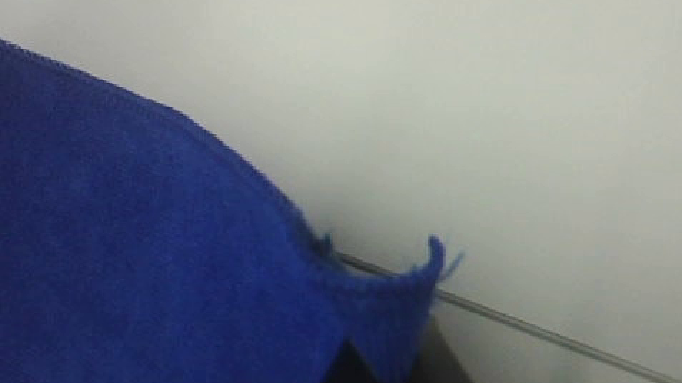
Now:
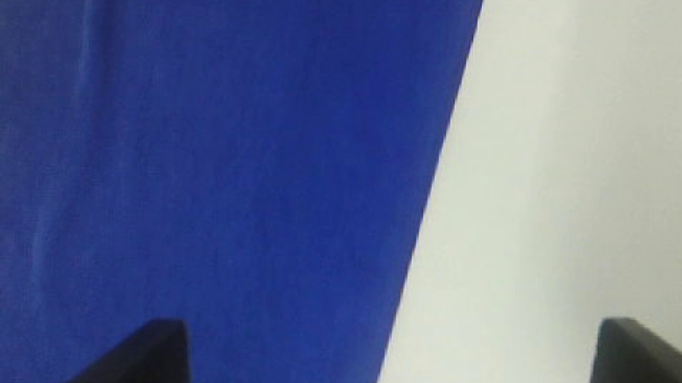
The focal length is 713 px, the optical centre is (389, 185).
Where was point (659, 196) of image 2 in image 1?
out of view
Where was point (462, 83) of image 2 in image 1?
out of view
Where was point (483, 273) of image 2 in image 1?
out of view
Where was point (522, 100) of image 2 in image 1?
out of view
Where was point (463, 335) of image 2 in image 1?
out of view
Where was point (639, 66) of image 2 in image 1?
out of view
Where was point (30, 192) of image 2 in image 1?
out of view
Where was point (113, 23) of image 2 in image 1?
out of view
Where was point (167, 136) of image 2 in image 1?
out of view
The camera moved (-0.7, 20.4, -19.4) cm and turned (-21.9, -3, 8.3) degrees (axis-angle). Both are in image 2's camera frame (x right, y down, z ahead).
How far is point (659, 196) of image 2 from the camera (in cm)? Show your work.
Same point in image 1: out of view, so can't triangulate
Depth by eye ≈ 40.0 cm
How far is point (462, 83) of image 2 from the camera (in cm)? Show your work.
Same point in image 1: out of view, so can't triangulate
Depth by eye ≈ 42.4 cm
